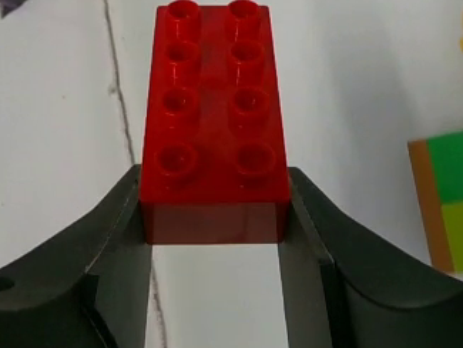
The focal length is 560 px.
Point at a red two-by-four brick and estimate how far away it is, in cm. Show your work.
Pixel: (212, 110)
Edges: (146, 121), (281, 121)
Size in pixels = 281 - 146 = 135 px
Actual size ~ 3.1 cm
Depth = focal length * actual size / size in pixels = 560 * 3.1 / 135 = 12.9 cm
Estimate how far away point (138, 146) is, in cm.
41.3
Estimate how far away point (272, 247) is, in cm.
33.9
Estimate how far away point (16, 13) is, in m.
0.520
